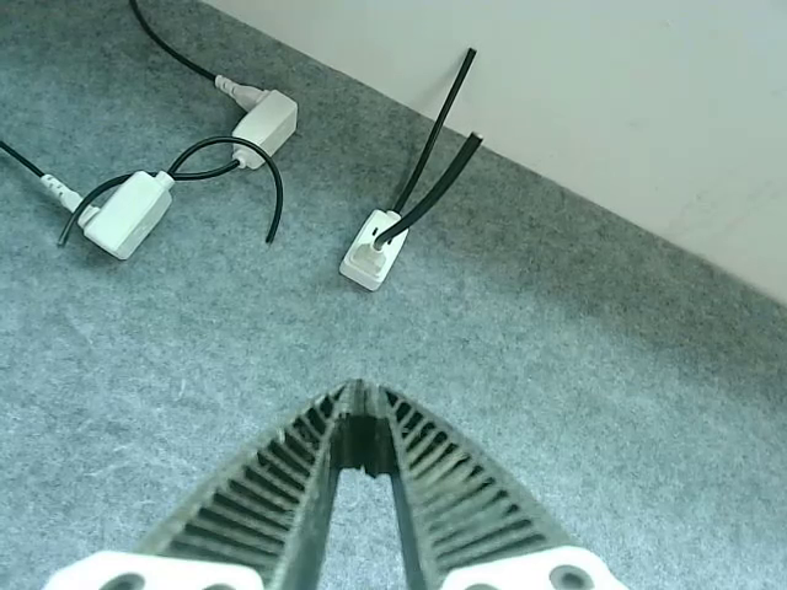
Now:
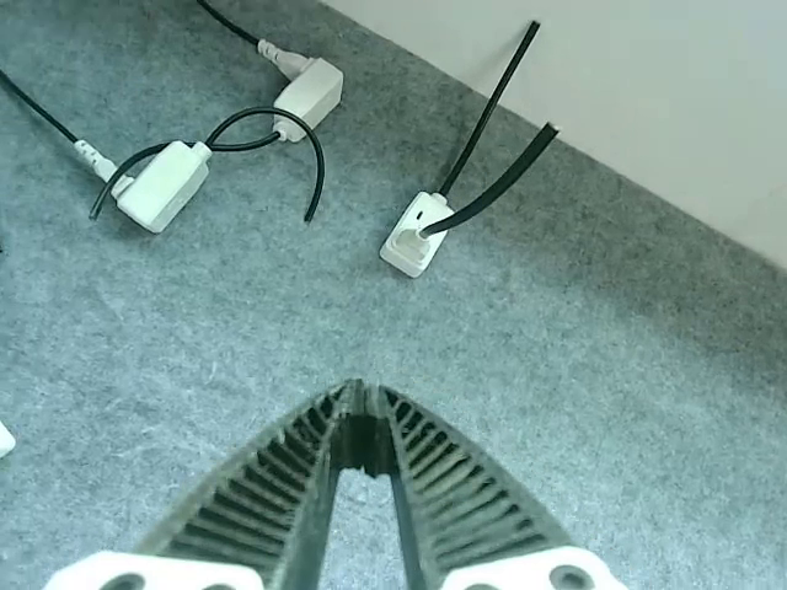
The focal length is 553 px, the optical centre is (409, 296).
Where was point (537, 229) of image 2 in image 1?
[488, 240]
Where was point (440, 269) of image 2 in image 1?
[398, 282]
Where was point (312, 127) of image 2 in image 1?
[270, 154]
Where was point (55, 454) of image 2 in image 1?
[29, 477]
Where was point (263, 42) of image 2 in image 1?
[220, 77]
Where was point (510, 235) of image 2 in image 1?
[463, 247]
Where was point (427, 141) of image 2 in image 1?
[380, 164]
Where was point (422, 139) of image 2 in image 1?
[375, 162]
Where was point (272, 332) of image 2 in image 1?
[239, 349]
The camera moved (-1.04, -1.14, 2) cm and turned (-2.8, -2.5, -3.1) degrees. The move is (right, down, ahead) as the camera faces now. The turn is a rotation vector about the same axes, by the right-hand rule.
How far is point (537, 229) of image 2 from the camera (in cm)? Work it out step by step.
In image 1: (488, 240)
Lens distortion: small
Without the rotation = (488, 240) rotated by (2.8, 2.5, 3.1) degrees = (517, 217)
Shift in x = 517 - 537 = -20 px
Pixels from centre = 517 - 409 = 108 px
Depth = (focal length · move right - pixels from centre · move ahead) / shift = (553 · (-1.04) - 108 · 2) / (-20) = (-575.12 - 216) / (-20) = -791.12 / (-20) = 39.6 cm
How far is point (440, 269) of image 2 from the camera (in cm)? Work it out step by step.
In image 1: (398, 282)
Lens distortion: small
Without the rotation = (398, 282) rotated by (2.8, 2.5, 3.1) degrees = (424, 255)
Shift in x = 424 - 440 = -16 px
Pixels from centre = 424 - 409 = 15 px
Depth = (focal length · move right - pixels from centre · move ahead) / shift = (553 · (-1.04) - 15 · 2) / (-16) = (-575.12 - 30) / (-16) = -605.12 / (-16) = 37.8 cm
